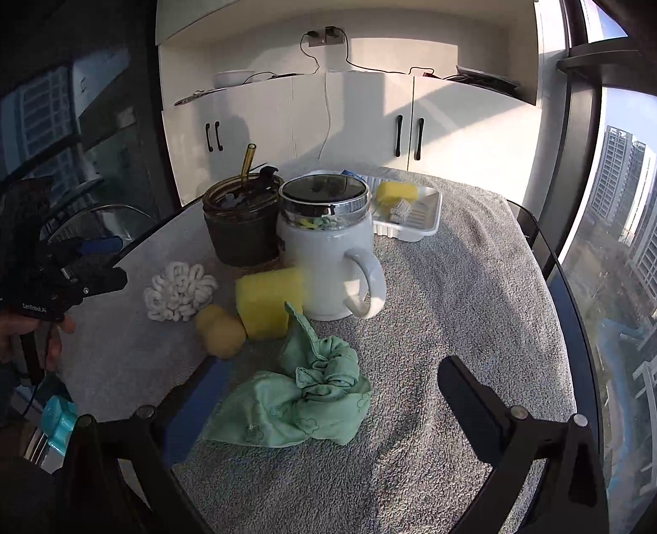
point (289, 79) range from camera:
68 centimetres.
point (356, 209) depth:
19 centimetres.
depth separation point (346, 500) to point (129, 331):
11 centimetres.
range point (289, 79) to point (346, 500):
97 centimetres.
